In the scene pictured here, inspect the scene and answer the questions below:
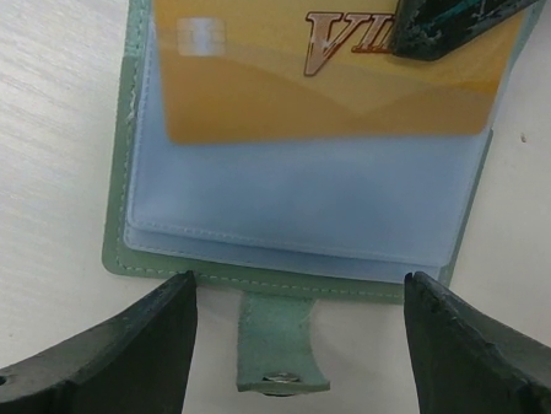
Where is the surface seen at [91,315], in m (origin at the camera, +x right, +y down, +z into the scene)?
(-0.052, 0.031, 0.151)

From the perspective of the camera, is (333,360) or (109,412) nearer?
(109,412)

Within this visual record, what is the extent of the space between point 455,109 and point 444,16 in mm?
31

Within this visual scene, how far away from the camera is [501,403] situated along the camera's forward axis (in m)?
0.073

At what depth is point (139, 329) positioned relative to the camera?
0.331 ft

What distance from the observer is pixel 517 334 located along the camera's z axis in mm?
95

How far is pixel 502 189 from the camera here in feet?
0.525

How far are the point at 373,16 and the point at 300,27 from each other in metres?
0.017

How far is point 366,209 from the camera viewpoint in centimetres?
14.8

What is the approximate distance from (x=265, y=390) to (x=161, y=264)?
0.168 feet

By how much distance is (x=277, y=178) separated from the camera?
141mm

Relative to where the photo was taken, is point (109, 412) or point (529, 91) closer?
point (109, 412)

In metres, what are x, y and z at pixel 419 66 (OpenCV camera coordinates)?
(0.036, -0.035, 0.130)

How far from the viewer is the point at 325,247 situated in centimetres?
14.9

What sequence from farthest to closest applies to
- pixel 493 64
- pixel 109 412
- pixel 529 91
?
pixel 529 91 → pixel 493 64 → pixel 109 412

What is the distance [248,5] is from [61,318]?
0.322 ft

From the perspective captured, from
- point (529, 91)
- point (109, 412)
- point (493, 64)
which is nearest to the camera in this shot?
point (109, 412)

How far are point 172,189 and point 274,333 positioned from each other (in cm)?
5.4

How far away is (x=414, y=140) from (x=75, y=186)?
90 millimetres

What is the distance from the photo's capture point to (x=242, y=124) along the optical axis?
13.4cm

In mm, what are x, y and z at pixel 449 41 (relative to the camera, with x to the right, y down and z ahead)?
(40, -38, 120)

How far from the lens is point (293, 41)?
4.88 inches

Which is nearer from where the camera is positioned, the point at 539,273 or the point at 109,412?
the point at 109,412
